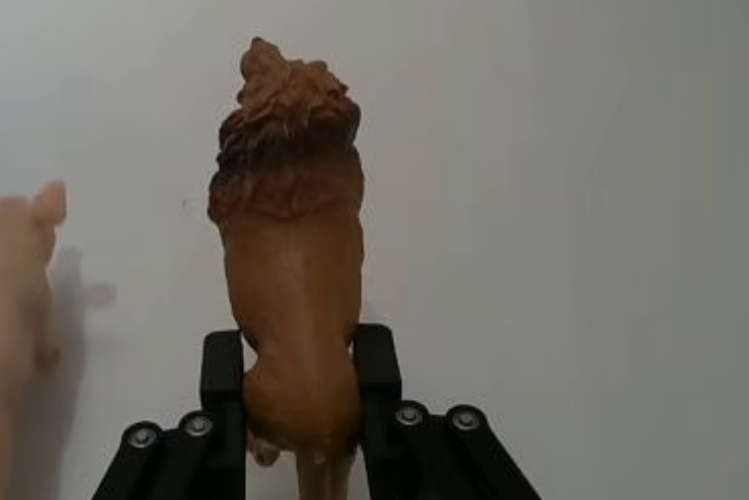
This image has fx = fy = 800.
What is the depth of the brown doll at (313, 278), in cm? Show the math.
True span ≈ 2.8 cm
Edge pixels: (226, 278), (362, 278)
Apparent span = 362 − 226 = 136 px
Distance from the camera = focal length × true span ÷ apparent span = 800 × 2.8 ÷ 136 = 16.5 cm
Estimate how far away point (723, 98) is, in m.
0.32
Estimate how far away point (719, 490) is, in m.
0.20
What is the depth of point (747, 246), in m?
0.26
